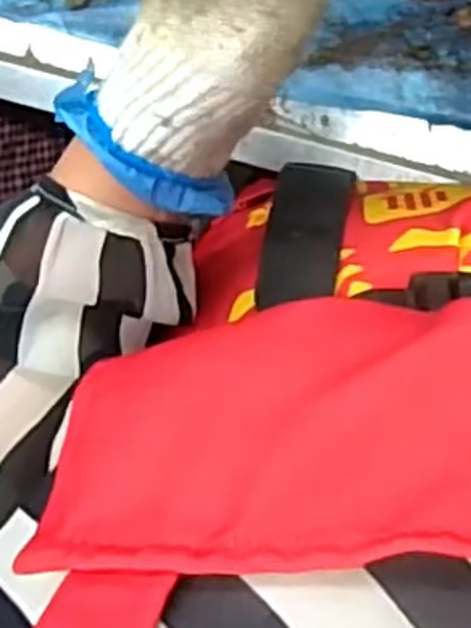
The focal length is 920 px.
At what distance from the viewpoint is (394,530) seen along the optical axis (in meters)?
0.19

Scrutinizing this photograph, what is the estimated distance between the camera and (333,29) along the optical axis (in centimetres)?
44.8

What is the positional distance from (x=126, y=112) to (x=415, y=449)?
147 mm

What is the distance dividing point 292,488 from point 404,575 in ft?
0.10

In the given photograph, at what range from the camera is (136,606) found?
0.648ft

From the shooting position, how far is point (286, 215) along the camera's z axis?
36.4 centimetres

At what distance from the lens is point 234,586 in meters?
0.20

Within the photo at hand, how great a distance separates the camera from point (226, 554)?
0.654ft

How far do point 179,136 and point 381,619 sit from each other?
0.526 ft

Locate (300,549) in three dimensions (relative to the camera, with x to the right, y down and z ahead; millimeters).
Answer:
(14, 47, 195)

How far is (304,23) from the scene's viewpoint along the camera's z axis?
0.27 metres

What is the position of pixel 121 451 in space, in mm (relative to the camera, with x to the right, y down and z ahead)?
(-27, 33, 236)

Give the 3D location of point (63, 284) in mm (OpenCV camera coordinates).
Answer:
(-54, -10, 298)

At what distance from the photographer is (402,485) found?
199mm

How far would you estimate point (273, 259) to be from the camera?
34.5 centimetres
